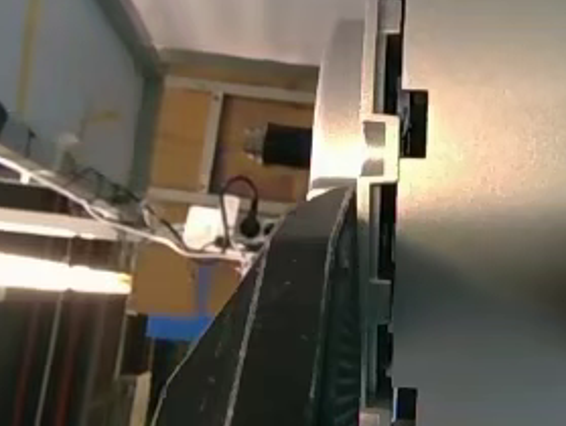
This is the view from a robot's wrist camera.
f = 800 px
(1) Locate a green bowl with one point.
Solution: not found
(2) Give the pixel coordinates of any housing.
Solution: (500, 100)
